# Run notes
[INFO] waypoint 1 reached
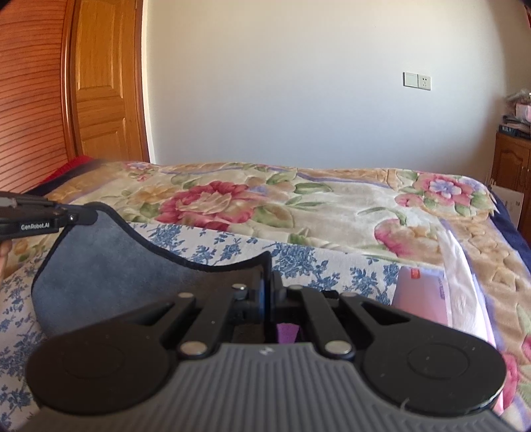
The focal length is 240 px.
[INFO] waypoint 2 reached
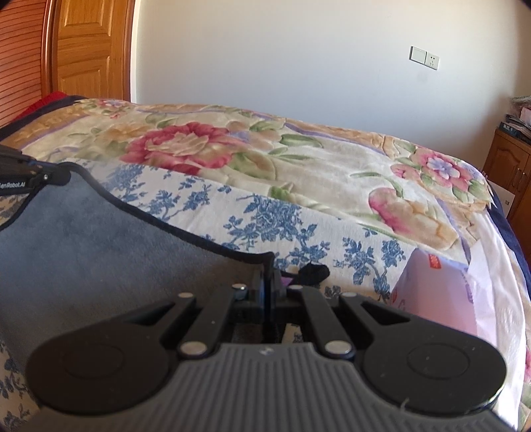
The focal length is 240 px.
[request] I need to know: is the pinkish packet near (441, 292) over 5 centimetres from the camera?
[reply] Yes
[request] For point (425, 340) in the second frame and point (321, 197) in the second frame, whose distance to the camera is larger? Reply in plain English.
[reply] Point (321, 197) in the second frame is farther.
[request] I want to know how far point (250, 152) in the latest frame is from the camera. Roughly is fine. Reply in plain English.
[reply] Looks like 46 centimetres.
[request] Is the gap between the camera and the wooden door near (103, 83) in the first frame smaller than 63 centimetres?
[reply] No
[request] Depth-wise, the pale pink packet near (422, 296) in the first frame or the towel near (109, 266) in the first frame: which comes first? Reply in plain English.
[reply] That's the pale pink packet.
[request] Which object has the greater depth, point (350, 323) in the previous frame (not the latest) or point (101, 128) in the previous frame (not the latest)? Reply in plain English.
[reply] Point (101, 128) in the previous frame (not the latest) is deeper.
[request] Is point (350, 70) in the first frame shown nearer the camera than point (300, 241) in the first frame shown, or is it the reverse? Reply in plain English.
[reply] Point (300, 241) in the first frame shown is closest.
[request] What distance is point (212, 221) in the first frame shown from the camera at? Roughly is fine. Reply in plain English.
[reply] Maybe 45 centimetres.
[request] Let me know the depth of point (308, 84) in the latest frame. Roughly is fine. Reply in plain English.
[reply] Roughly 118 centimetres.
